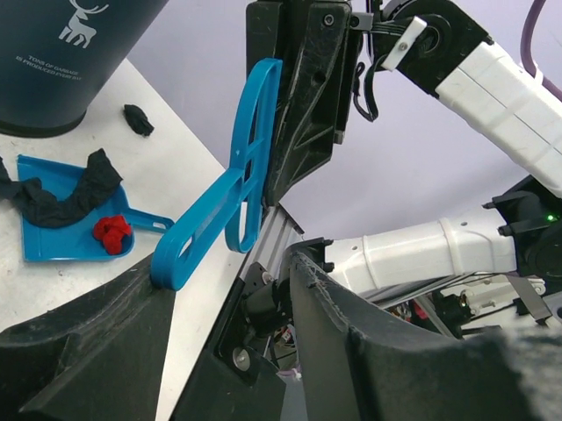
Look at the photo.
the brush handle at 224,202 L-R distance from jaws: left: 0.3 cm
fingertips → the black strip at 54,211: 29.8 cm
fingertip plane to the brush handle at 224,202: 2.2 cm
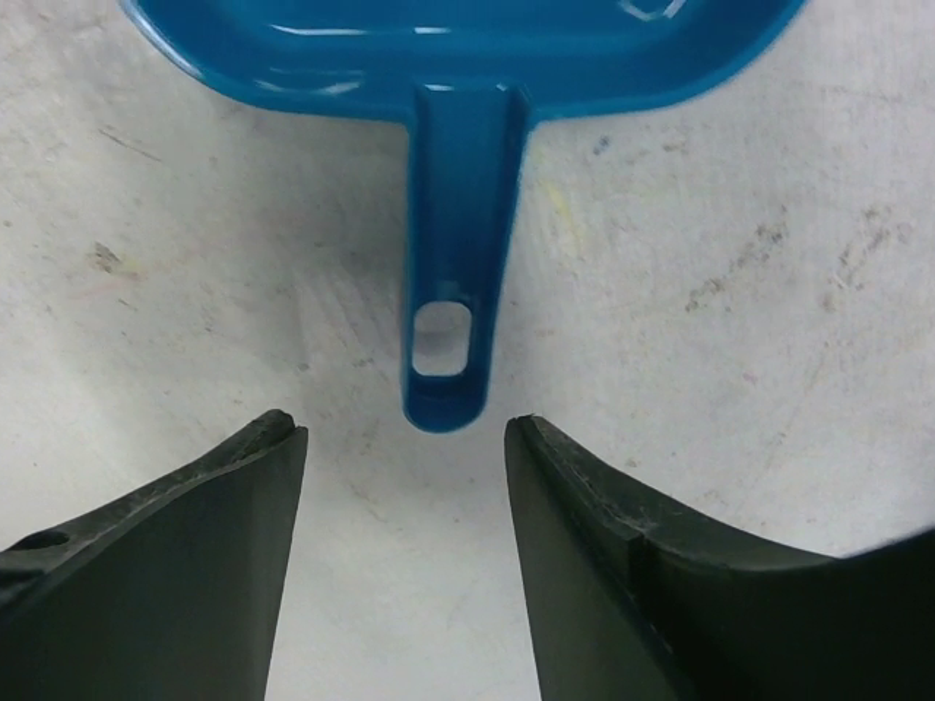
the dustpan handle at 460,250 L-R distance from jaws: right: 1.3 cm
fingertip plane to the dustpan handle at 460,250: 2.7 cm
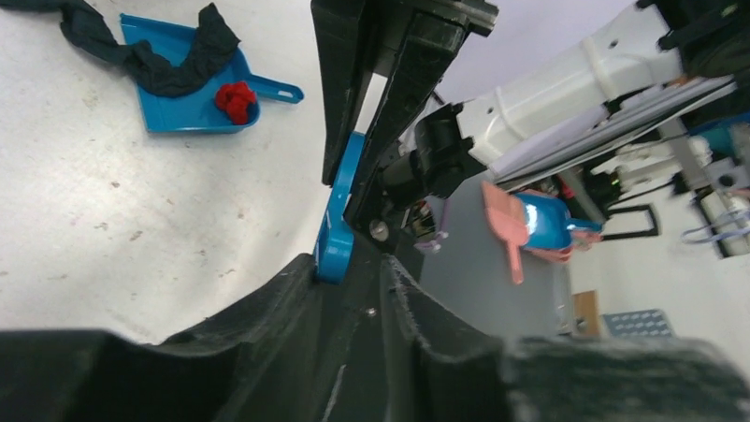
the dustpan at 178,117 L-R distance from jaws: left: 17.0 cm
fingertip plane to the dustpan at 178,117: 22.7 cm
